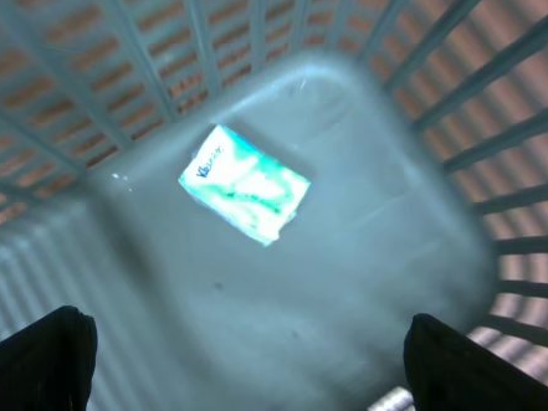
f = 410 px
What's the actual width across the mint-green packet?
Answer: 4.9 cm.
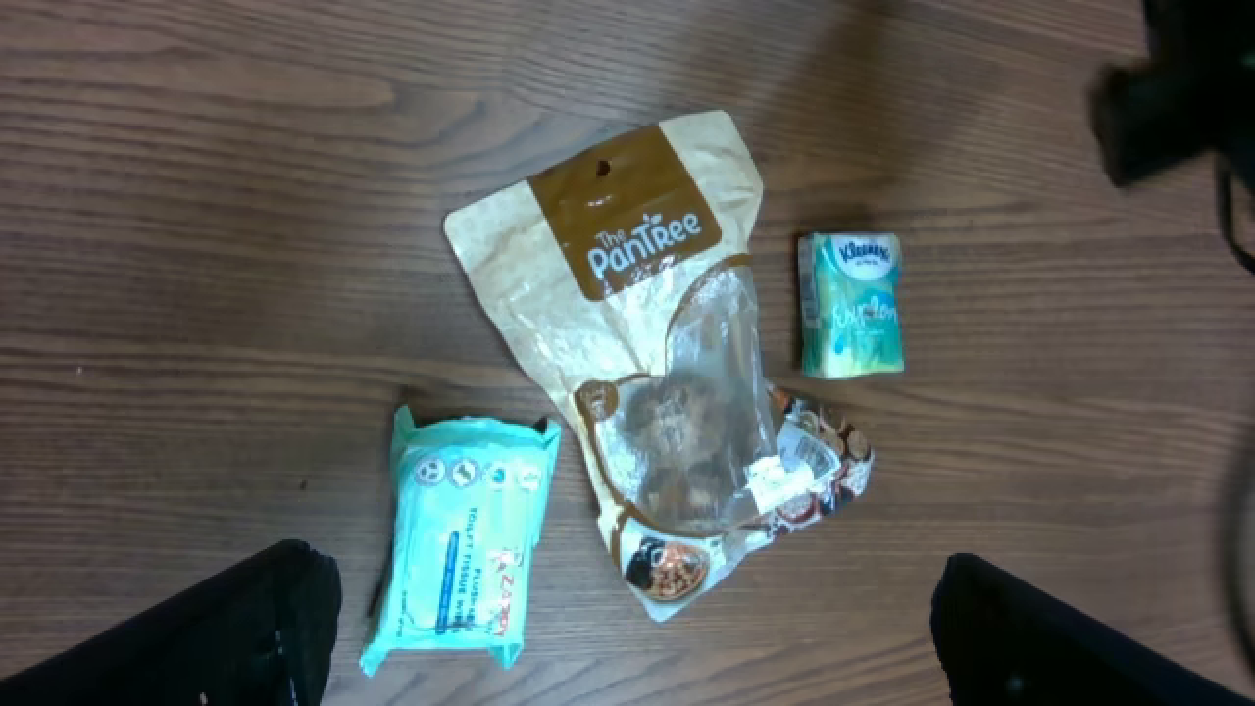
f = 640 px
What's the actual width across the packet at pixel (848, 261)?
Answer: 4.8 cm.
